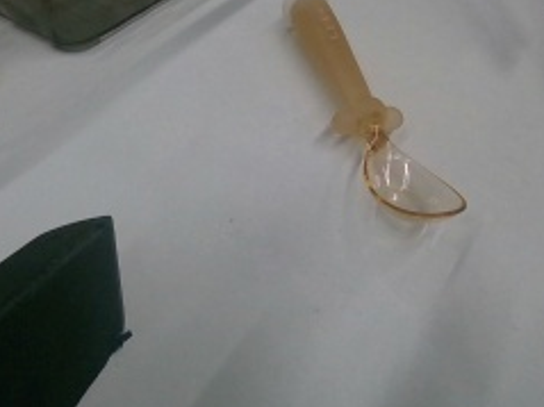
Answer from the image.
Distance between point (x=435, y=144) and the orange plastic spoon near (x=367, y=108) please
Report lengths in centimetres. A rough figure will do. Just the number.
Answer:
3
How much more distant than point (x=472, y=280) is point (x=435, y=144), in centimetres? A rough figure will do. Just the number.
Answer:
4
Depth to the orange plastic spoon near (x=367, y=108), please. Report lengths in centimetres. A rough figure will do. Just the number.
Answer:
18
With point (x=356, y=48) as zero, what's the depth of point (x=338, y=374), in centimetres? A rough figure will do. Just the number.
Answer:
-9
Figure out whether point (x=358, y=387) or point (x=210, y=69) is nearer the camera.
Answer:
point (x=358, y=387)
